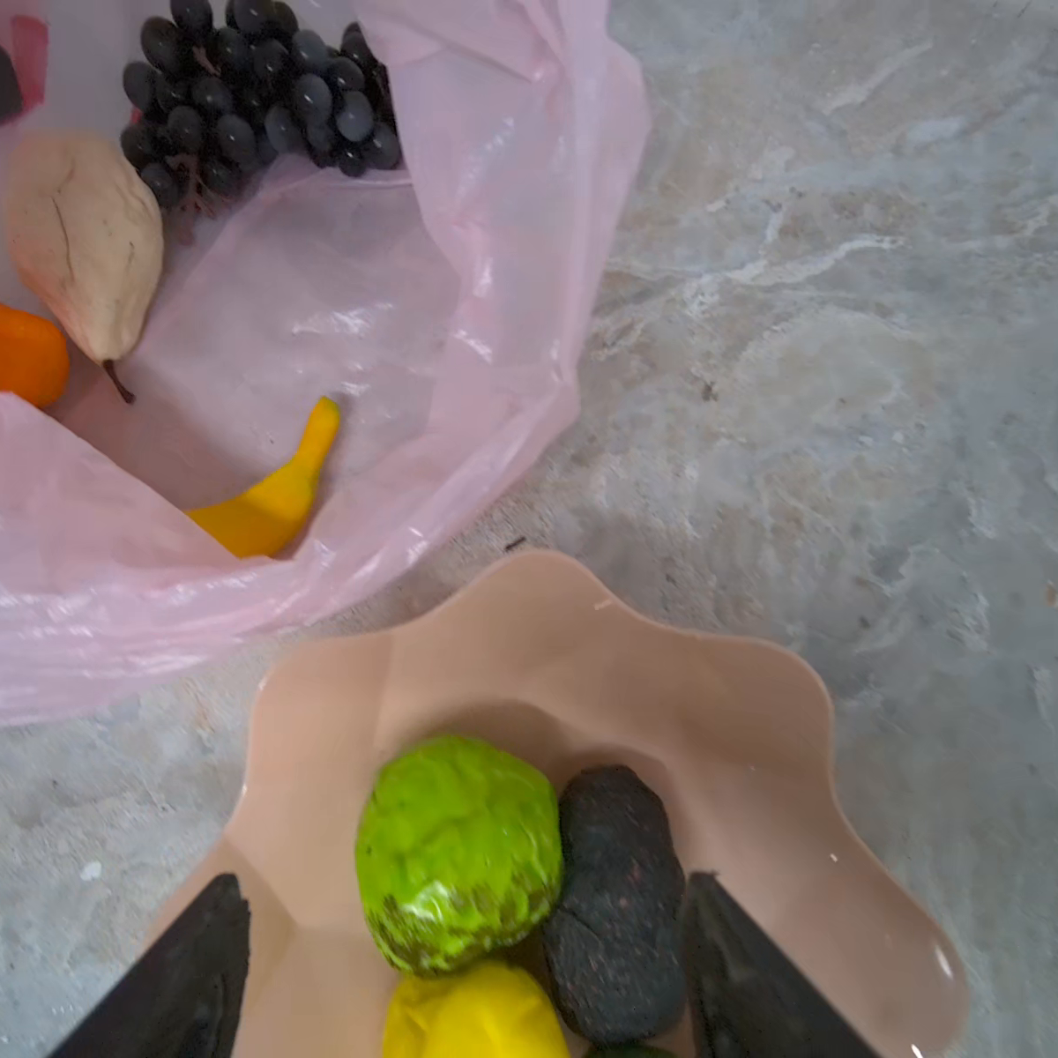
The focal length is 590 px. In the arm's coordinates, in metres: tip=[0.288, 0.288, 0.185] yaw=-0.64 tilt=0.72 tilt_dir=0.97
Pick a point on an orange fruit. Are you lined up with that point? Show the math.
Orange fruit: pixel (10, 343)
Going straight down, the gripper lands at: (464, 817)
Gap right in the picture ≈ -0.203 m
Gap up in the picture ≈ 0.183 m
Picture right, in the arm's axes = (cos(yaw), sin(yaw)) = (cos(-0.64), sin(-0.64)) = (0.802, -0.597)
Picture up, in the arm's axes = (-sin(yaw), cos(yaw)) = (0.597, 0.802)
Move = gap right · picture right + gap up · picture up = -0.203 · (0.802, -0.597) + 0.183 · (0.597, 0.802) = (-0.054, 0.268) m
Goal = tip + move = (0.288, 0.288) + (-0.054, 0.268) = (0.234, 0.556) m
Length of the move = √((-0.054)² + 0.268²) = 0.273 m
Lined up (within 0.02 m)? 0.273 ≥ 0.02, so no
